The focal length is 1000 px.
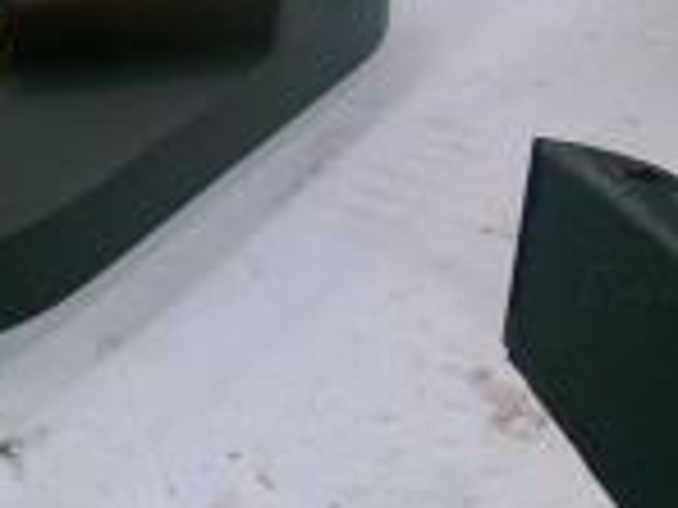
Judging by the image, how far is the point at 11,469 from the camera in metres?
0.22

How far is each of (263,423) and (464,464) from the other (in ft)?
0.15

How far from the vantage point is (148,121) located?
12.87 inches

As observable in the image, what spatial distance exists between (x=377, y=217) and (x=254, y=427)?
0.285 ft

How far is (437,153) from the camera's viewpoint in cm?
32.5

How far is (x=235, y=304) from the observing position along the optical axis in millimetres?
266

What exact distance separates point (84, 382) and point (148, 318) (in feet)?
0.09

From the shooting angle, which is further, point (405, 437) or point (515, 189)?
point (515, 189)

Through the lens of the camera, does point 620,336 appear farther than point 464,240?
No

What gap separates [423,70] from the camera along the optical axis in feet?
1.19

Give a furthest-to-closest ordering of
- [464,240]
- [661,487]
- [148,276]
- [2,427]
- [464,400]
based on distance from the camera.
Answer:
[464,240], [148,276], [464,400], [2,427], [661,487]

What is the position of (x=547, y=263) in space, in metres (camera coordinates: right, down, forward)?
(0.020, 0.001, 0.108)

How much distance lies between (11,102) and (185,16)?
7.3 centimetres

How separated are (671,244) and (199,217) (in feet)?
0.70

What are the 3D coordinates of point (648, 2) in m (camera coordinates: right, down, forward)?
(0.116, -0.098, 0.413)

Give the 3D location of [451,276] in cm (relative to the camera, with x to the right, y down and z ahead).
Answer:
(2.8, 0.6, 28.0)

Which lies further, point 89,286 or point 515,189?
point 515,189

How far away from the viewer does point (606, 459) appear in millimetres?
99

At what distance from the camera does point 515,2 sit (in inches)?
15.99

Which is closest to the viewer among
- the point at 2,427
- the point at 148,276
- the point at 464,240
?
the point at 2,427

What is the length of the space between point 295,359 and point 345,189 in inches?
2.80

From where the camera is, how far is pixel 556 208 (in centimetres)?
10.6

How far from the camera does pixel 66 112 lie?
329 mm
